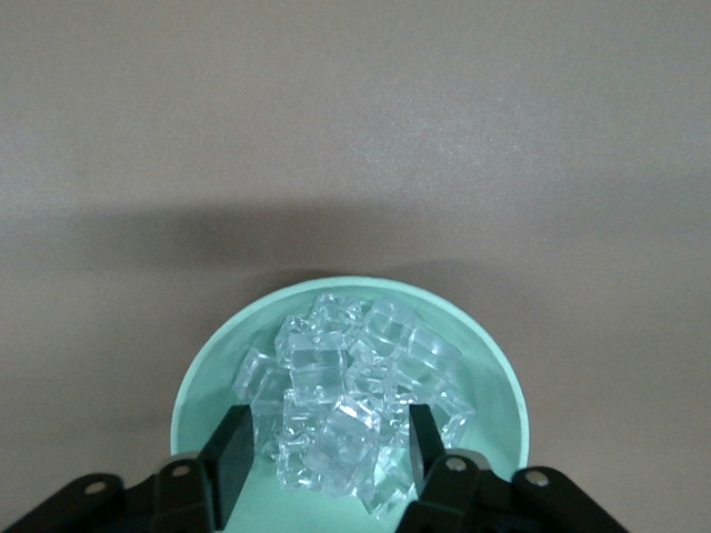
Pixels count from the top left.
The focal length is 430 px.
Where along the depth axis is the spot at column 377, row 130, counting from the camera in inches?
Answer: 7.6
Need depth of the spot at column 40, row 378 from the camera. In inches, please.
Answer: 8.3
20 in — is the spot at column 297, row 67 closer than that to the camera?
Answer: Yep
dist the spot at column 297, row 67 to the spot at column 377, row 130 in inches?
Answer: 1.7
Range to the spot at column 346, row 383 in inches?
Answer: 7.3
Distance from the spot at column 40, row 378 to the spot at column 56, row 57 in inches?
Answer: 5.9
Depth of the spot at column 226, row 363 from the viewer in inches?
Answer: 7.0
